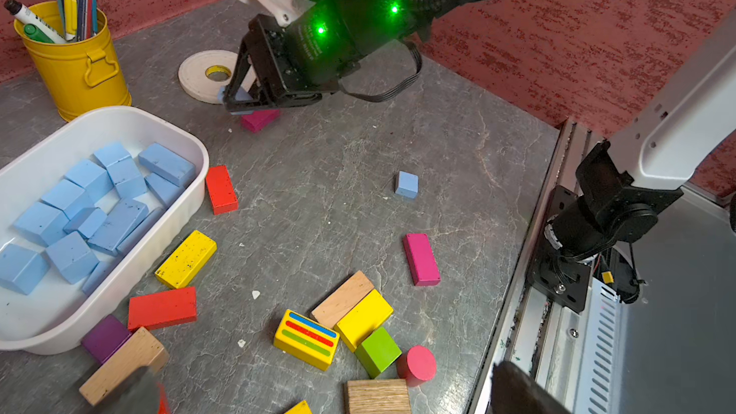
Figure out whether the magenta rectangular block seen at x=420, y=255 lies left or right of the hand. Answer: The magenta rectangular block seen at x=420, y=255? right.
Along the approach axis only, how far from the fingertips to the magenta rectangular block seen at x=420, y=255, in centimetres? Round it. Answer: Approximately 27cm.
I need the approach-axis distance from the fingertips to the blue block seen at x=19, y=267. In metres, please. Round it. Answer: Roughly 0.19m.
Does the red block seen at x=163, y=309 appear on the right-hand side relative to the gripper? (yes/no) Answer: No.
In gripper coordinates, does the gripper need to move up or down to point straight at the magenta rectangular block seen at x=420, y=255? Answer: The gripper should go down.
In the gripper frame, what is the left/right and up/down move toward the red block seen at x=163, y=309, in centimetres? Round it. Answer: You'd move 16cm to the left and 16cm down.
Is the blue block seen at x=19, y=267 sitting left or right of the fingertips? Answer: I'd say left.
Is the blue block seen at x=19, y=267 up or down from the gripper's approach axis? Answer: The gripper should go down.
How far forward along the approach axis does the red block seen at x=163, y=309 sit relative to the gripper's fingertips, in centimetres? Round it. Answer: The red block seen at x=163, y=309: 18cm.
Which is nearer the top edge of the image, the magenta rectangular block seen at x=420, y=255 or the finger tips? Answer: The magenta rectangular block seen at x=420, y=255 is nearer the top of the image than the finger tips.
